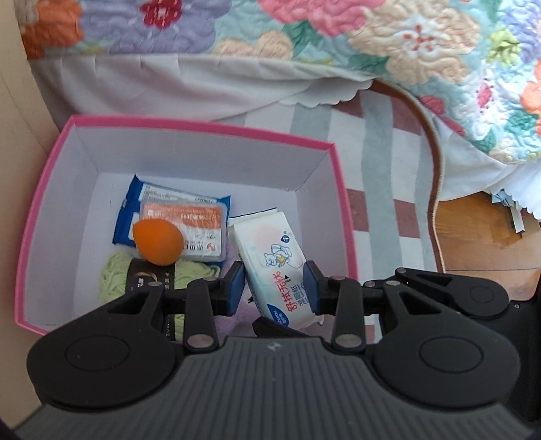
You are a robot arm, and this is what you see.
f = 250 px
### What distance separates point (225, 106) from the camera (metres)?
0.327 metres

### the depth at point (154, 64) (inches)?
9.2 inches

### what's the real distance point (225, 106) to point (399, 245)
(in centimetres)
34.1 centimetres

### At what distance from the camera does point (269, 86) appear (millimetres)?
336 millimetres

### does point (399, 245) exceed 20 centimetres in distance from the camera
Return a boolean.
true

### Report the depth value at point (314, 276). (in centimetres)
12.1 centimetres

